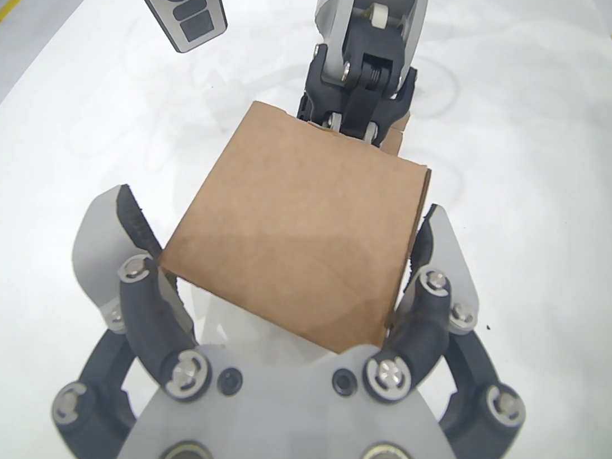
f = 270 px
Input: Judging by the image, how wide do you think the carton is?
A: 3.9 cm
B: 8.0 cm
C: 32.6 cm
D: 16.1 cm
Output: B
